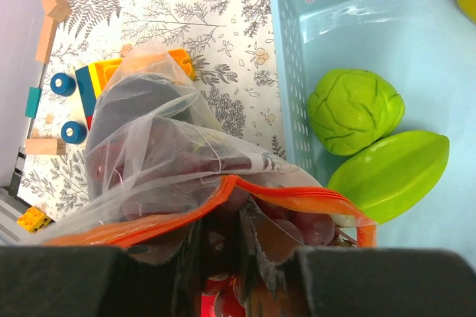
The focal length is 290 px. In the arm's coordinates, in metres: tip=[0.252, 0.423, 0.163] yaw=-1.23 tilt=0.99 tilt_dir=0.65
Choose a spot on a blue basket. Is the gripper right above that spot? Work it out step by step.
Blue basket: at (412, 39)
Where the gripper would land: (221, 196)
Offset right in the image: about 0.112 m
Offset up in the image: about 0.128 m
Image right, in the arm's axes = (cos(yaw), sin(yaw)) = (cos(-1.23), sin(-1.23)) = (0.334, -0.942)
Image up, in the arm's axes = (-sin(yaw), cos(yaw)) = (0.942, 0.334)
Move = offset right * image right + offset up * image up = 0.112 * (0.334, -0.942) + 0.128 * (0.942, 0.334) = (0.158, -0.063) m
Target = tip + move = (0.252, 0.423) + (0.158, -0.063) = (0.410, 0.360) m
Length of the move = sqrt(0.158^2 + (-0.063)^2) = 0.170 m
Lined up (within 0.02 m)? 0.170 >= 0.02, so no
